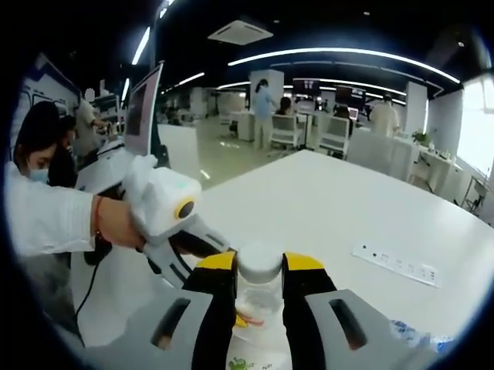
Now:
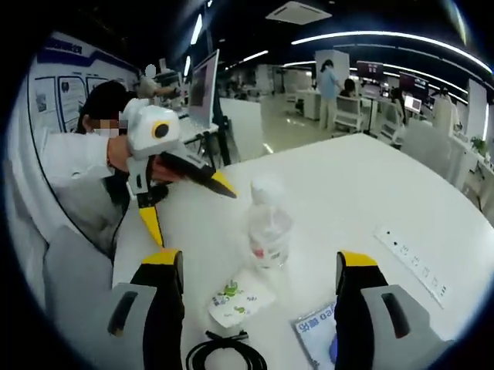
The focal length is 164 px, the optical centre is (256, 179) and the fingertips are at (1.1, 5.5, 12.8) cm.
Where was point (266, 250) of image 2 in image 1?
[266, 320]
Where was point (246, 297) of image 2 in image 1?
[260, 367]
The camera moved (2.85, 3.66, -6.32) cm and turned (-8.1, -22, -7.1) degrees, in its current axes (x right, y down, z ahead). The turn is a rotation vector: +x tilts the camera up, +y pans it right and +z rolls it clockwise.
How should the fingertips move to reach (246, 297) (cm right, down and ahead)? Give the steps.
In image 1: (260, 367)
Lens distortion: too large to triangulate
Depth by eye ≈ 16.4 cm
Right of the camera ≈ -1.2 cm
Down from the camera ≈ 14.7 cm
From the fingertips = (right, down, depth) - fingertips = (-1.2, 14.7, 16.4) - (1.1, 5.5, 12.8) = (-2.3, 9.2, 3.6) cm
Would the fingertips close on that exact spot? no
